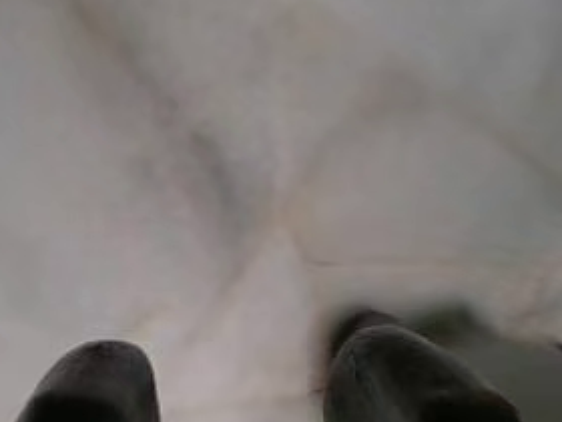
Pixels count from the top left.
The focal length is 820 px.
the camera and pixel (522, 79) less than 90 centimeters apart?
Yep.
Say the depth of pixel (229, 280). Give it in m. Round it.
0.66 meters.
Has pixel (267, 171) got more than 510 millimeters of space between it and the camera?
Yep.
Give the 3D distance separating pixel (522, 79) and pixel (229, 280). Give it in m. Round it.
0.28 meters.
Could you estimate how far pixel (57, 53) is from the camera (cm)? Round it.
68 centimeters.
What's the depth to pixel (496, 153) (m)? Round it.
0.67 meters.
